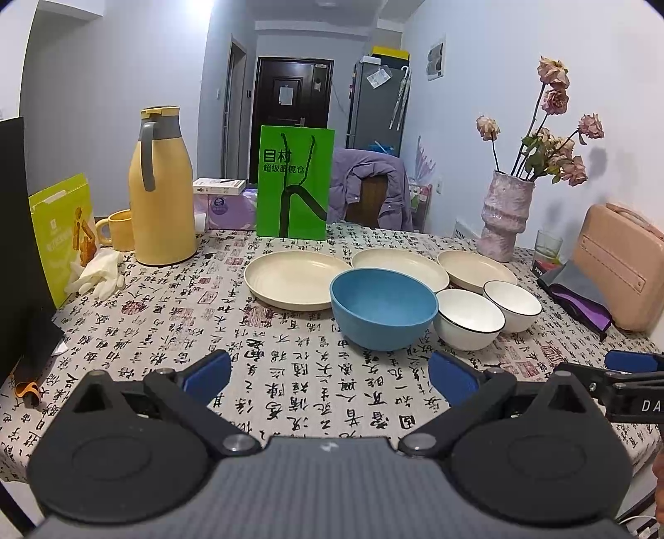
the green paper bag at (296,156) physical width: 17.0 cm
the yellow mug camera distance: 57.8 cm
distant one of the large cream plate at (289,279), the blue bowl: the large cream plate
